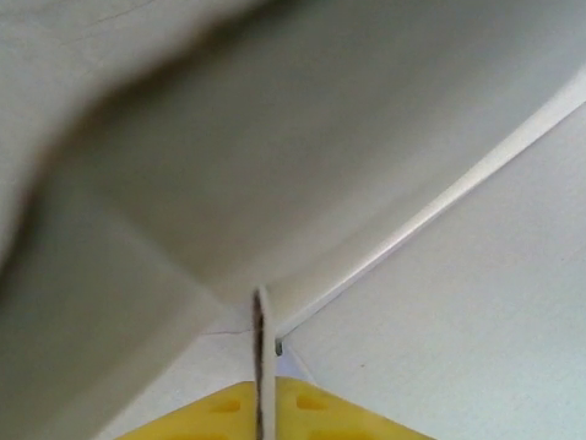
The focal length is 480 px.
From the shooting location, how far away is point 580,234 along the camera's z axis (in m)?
0.229

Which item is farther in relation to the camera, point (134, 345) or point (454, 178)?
point (454, 178)

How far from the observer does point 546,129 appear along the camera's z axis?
0.731ft

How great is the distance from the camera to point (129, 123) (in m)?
0.170

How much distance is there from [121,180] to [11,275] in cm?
5.1

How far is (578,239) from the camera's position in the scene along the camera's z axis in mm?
229

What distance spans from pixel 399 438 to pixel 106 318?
134 millimetres

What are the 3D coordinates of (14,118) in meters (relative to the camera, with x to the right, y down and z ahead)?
(-0.096, -0.035, 0.159)

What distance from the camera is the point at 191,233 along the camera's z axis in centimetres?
18.1

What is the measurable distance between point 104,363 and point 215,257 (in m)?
0.057

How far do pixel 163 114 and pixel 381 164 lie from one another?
89 millimetres

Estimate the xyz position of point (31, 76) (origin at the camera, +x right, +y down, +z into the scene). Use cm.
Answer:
(-9.0, -4.9, 16.0)

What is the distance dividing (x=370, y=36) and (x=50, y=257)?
149 millimetres

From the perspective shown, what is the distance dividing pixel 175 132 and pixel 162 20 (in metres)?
0.040

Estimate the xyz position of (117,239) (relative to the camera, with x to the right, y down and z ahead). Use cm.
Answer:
(-6.4, 0.7, 17.3)

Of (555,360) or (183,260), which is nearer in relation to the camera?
(183,260)

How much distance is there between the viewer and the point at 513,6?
212 millimetres

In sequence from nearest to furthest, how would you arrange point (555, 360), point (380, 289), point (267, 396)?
point (267, 396), point (380, 289), point (555, 360)

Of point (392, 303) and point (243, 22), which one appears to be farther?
point (392, 303)

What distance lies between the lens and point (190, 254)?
0.181 m

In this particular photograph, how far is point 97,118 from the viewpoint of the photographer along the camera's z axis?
167 millimetres

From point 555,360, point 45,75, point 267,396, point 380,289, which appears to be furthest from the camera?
point 555,360

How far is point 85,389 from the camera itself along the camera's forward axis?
0.172 meters
